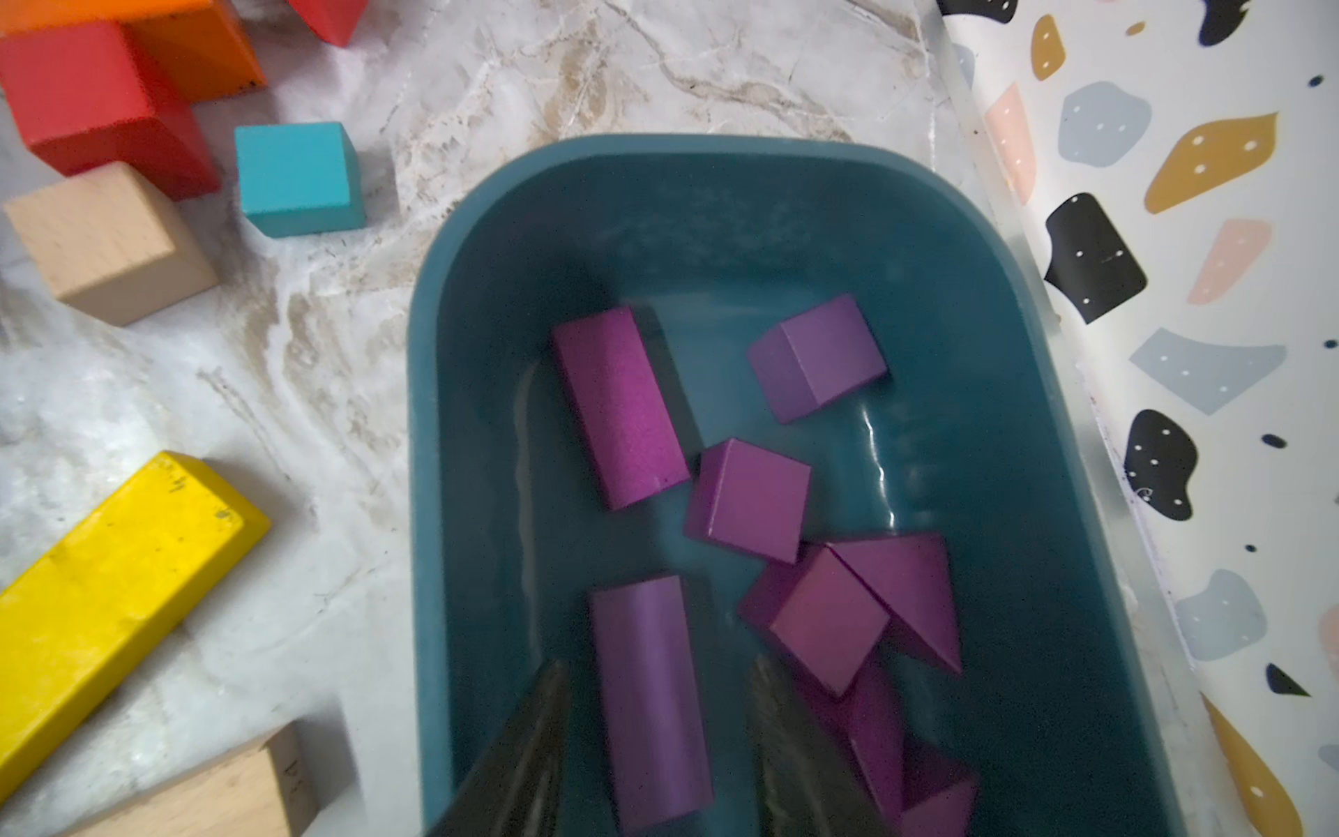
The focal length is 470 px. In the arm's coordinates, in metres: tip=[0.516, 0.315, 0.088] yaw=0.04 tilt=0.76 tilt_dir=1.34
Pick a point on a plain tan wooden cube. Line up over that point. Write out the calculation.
Plain tan wooden cube: at (109, 242)
Going straight down, the gripper lands at: (625, 643)
Offset right in the image ≈ -0.143 m
Offset up in the image ≈ 0.098 m
Image right, in the arm's axes = (cos(yaw), sin(yaw)) = (cos(0.04), sin(0.04)) = (0.999, 0.040)
Image up, in the arm's axes = (-sin(yaw), cos(yaw)) = (-0.040, 0.999)
Move = offset right × image right + offset up × image up = -0.143 × (0.999, 0.040) + 0.098 × (-0.040, 0.999) = (-0.147, 0.092) m
Goal = tip + move = (0.516, 0.315) + (-0.147, 0.092) = (0.369, 0.407) m
Distance to move = √((-0.147)² + 0.092²) = 0.173 m
Lined up before moving (within 0.02 m)? 0.173 ≥ 0.02, so no
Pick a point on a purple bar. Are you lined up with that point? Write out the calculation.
Purple bar: at (648, 678)
Going straight down, the gripper lands at: (625, 643)
Offset right in the image ≈ 0.008 m
Offset up in the image ≈ -0.008 m
Image right, in the arm's axes = (cos(yaw), sin(yaw)) = (cos(0.04), sin(0.04)) = (0.999, 0.040)
Image up, in the arm's axes = (-sin(yaw), cos(yaw)) = (-0.040, 0.999)
Move = offset right × image right + offset up × image up = 0.008 × (0.999, 0.040) + (-0.008) × (-0.040, 0.999) = (0.008, -0.008) m
Goal = tip + move = (0.516, 0.315) + (0.008, -0.008) = (0.524, 0.307) m
Distance to move = √(0.008² + (-0.008)²) = 0.011 m
Lined up (within 0.02 m)? 0.011 < 0.02, so yes
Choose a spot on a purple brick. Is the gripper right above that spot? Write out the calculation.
Purple brick: at (634, 448)
Going straight down, the gripper lands at: (625, 643)
Offset right in the image ≈ 0.001 m
Offset up in the image ≈ 0.054 m
Image right, in the arm's axes = (cos(yaw), sin(yaw)) = (cos(0.04), sin(0.04)) = (0.999, 0.040)
Image up, in the arm's axes = (-sin(yaw), cos(yaw)) = (-0.040, 0.999)
Move = offset right × image right + offset up × image up = 0.001 × (0.999, 0.040) + 0.054 × (-0.040, 0.999) = (-0.001, 0.054) m
Goal = tip + move = (0.516, 0.315) + (-0.001, 0.054) = (0.515, 0.369) m
Distance to move = √((-0.001)² + 0.054²) = 0.054 m
Lined up (within 0.02 m)? 0.054 ≥ 0.02, so no
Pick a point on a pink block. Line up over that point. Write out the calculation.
Pink block: at (811, 605)
Going straight down, the gripper lands at: (625, 643)
Offset right in the image ≈ 0.052 m
Offset up in the image ≈ 0.010 m
Image right, in the arm's axes = (cos(yaw), sin(yaw)) = (cos(0.04), sin(0.04)) = (0.999, 0.040)
Image up, in the arm's axes = (-sin(yaw), cos(yaw)) = (-0.040, 0.999)
Move = offset right × image right + offset up × image up = 0.052 × (0.999, 0.040) + 0.010 × (-0.040, 0.999) = (0.052, 0.012) m
Goal = tip + move = (0.516, 0.315) + (0.052, 0.012) = (0.568, 0.327) m
Distance to move = √(0.052² + 0.012²) = 0.053 m
Lined up before moving (within 0.02 m)? 0.053 ≥ 0.02, so no
